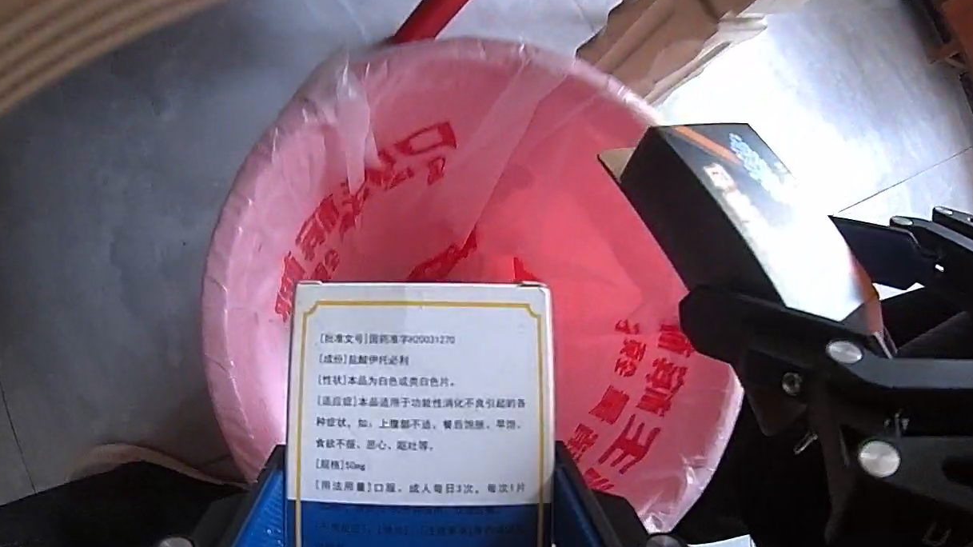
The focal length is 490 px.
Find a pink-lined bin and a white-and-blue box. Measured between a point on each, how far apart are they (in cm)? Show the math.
Pink-lined bin: pixel (342, 203), depth ≈ 26.9 cm
White-and-blue box: pixel (417, 426), depth ≈ 10.6 cm
Offset in the image plane ≈ 10.3 cm
Depth offset = 26.9 - 10.6 = 16.3 cm
Distance = sqrt(offset in the image plane^2 + depth offset^2) = sqrt(10.3^2 + 16.3^2) = 19.3 cm
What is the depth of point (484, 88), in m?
0.218
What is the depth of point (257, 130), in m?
0.446
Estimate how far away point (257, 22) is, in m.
0.447
